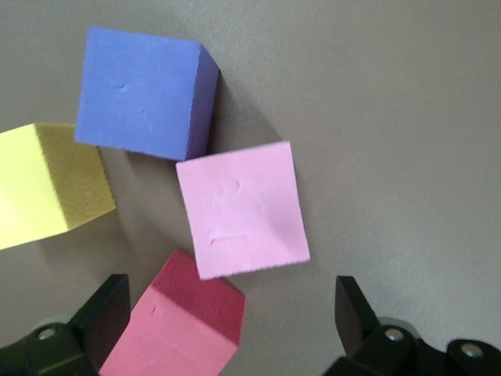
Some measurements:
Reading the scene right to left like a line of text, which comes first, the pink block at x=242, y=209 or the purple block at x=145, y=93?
the pink block
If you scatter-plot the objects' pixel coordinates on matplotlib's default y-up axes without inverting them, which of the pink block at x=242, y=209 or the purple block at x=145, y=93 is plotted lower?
the purple block
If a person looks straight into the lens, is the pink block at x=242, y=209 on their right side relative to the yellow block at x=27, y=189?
no
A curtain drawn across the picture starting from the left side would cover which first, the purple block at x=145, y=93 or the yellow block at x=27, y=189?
the yellow block
